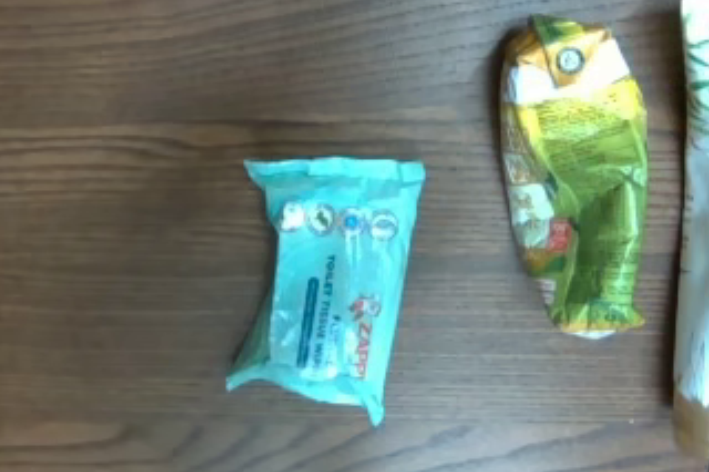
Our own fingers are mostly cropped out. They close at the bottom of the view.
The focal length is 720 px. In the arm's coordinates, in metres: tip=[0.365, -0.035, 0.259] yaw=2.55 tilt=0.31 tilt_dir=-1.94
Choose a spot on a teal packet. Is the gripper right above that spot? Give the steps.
Teal packet: pixel (342, 200)
Spot straight below the gripper: (352, 193)
Gap right in the image: about -0.004 m
Gap up in the image: about -0.003 m
Image right, in the arm's axes = (cos(yaw), sin(yaw)) = (cos(2.55), sin(2.55)) = (-0.830, 0.558)
Image up, in the arm's axes = (-sin(yaw), cos(yaw)) = (-0.558, -0.830)
Move = gap right * image right + gap up * image up = -0.004 * (-0.830, 0.558) + (-0.003) * (-0.558, -0.830) = (0.005, 0.000) m
Target = tip + move = (0.365, -0.035) + (0.005, 0.000) = (0.370, -0.035) m
Distance to move = sqrt(0.005^2 + 0.000^2) = 0.005 m
Lined up (within 0.02 m)? 0.005 < 0.02, so yes
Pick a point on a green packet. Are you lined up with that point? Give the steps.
Green packet: pixel (572, 103)
Spot straight below the gripper: (352, 193)
Gap right in the image: about 0.090 m
Gap up in the image: about 0.045 m
Image right, in the arm's axes = (cos(yaw), sin(yaw)) = (cos(2.55), sin(2.55)) = (-0.830, 0.558)
Image up, in the arm's axes = (-sin(yaw), cos(yaw)) = (-0.558, -0.830)
Move = gap right * image right + gap up * image up = 0.090 * (-0.830, 0.558) + 0.045 * (-0.558, -0.830) = (-0.100, 0.013) m
Target = tip + move = (0.365, -0.035) + (-0.100, 0.013) = (0.265, -0.022) m
Distance to move = sqrt((-0.100)^2 + 0.013^2) = 0.101 m
Lined up (within 0.02 m)? 0.101 >= 0.02, so no
